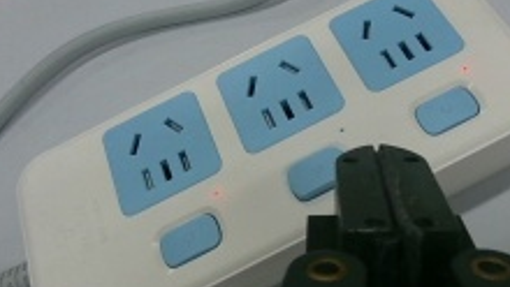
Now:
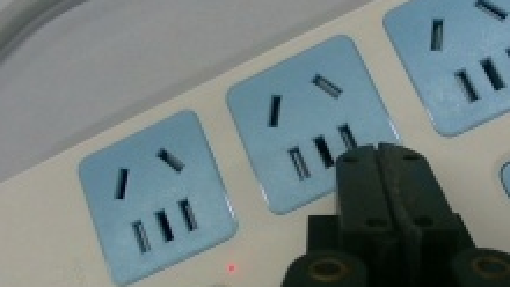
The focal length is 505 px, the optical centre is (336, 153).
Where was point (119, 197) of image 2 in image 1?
[132, 154]
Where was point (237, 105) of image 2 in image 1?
[224, 85]
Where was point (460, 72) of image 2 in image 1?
[383, 51]
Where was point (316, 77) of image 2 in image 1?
[282, 63]
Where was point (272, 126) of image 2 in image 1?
[249, 96]
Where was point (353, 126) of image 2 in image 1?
[308, 91]
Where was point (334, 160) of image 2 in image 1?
[294, 110]
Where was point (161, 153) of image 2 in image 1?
[166, 121]
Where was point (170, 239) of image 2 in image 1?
[170, 179]
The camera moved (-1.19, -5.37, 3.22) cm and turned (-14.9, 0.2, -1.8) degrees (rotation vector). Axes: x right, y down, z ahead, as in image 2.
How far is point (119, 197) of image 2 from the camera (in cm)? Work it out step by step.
In image 1: (132, 154)
Lens distortion: small
Corrected for the turn = (132, 154) rotated by (14.9, -0.2, 1.8) degrees = (125, 13)
Parallax in y = 13 - 197 = -184 px
Pixels from centre = 13 - 153 = -140 px
Depth = (focal length * move down - pixels from centre * move ahead) / parallax = (505 * (-5.37) - (-140) * 3.22) / (-184) = (-2711.85 - (-450.8)) / (-184) = -2261.05 / (-184) = 12.3 cm
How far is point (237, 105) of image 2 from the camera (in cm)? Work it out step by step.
In image 1: (224, 85)
Lens distortion: small
Corrected for the turn = (224, 85) rotated by (14.9, -0.2, 1.8) degrees = (218, -61)
Parallax in y = -61 - 105 = -166 px
Pixels from centre = -61 - 153 = -214 px
Depth = (focal length * move down - pixels from centre * move ahead) / parallax = (505 * (-5.37) - (-214) * 3.22) / (-166) = (-2711.85 - (-689.08)) / (-166) = -2022.77 / (-166) = 12.2 cm
